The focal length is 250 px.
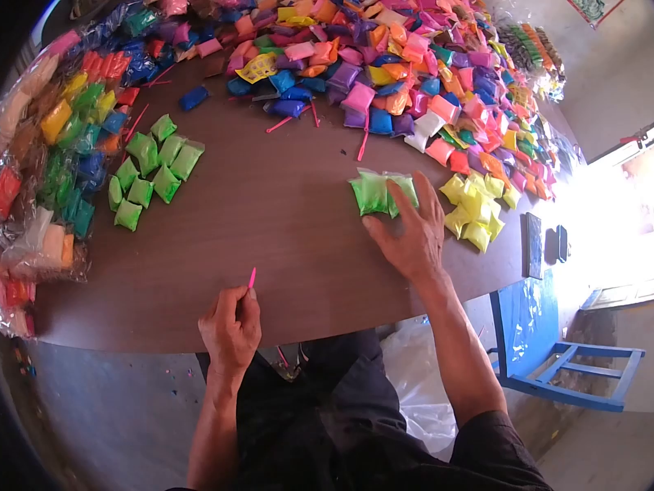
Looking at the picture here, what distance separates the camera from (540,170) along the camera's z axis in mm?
503

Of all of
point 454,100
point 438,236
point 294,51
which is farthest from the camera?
point 454,100

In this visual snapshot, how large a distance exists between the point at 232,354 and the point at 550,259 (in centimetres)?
77.2

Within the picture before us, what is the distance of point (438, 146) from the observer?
0.45 meters

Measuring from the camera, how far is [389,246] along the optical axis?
0.36 metres

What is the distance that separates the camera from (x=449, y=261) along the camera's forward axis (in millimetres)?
425

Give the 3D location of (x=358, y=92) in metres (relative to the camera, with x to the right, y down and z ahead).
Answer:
(0.053, -0.295, 0.416)

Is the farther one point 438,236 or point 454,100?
point 454,100

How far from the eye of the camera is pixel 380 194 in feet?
1.27

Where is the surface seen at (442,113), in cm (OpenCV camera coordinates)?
(23.6, -28.1, 43.4)

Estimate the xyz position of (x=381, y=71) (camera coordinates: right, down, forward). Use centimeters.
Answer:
(10.3, -36.3, 42.1)

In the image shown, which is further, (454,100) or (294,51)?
(454,100)

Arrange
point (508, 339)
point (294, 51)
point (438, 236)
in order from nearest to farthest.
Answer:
point (438, 236) → point (294, 51) → point (508, 339)

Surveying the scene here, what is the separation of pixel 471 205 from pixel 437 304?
0.703 ft

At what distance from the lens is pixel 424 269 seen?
342mm

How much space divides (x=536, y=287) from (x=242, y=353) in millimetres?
959

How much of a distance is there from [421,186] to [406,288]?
6.60 inches

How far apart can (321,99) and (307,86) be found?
0.04 meters

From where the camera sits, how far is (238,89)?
42.4cm

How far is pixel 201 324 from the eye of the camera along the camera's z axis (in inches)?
11.51

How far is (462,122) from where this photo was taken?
17.20 inches

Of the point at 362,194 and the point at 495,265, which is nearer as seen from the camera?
the point at 362,194

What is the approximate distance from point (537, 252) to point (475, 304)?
0.77 meters
